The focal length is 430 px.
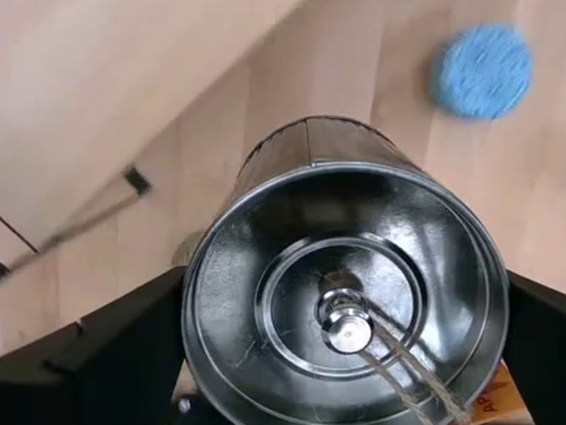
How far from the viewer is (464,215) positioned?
86 mm

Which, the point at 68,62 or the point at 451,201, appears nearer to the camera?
the point at 451,201

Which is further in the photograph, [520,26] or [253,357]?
[520,26]

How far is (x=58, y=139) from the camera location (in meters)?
0.179

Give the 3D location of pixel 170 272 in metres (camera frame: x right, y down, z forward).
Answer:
(-0.026, 0.014, 0.102)

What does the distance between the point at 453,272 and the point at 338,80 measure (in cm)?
24.7

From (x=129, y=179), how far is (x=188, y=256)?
0.074m

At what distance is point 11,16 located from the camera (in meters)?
0.168

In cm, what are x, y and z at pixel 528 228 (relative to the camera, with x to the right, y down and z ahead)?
(20.3, 1.4, 34.0)

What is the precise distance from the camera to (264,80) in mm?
314

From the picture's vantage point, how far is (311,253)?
92 millimetres

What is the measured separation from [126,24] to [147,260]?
0.707 feet

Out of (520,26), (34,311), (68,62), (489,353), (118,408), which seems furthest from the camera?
(34,311)

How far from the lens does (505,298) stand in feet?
0.299

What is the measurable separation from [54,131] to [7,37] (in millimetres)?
38

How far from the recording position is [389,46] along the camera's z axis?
0.308m

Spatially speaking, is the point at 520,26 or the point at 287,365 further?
the point at 520,26

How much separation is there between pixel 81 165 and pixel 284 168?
0.415 ft

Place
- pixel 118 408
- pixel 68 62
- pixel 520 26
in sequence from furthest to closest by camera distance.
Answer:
pixel 520 26, pixel 68 62, pixel 118 408

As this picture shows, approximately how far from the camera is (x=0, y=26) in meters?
0.169

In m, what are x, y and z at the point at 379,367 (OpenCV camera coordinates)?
(0.022, 0.036, 0.096)

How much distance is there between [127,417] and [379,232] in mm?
59

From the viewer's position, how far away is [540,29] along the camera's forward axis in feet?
0.998
